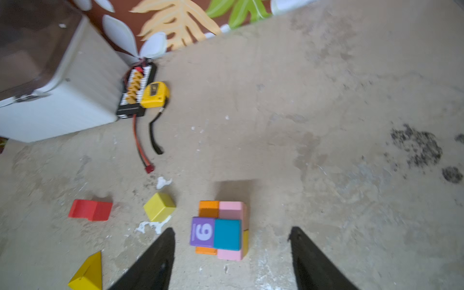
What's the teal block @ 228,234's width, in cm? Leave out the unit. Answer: 3.1
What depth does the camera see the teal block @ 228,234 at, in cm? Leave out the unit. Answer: 18.1
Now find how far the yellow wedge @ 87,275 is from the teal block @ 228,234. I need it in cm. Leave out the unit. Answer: 24.7
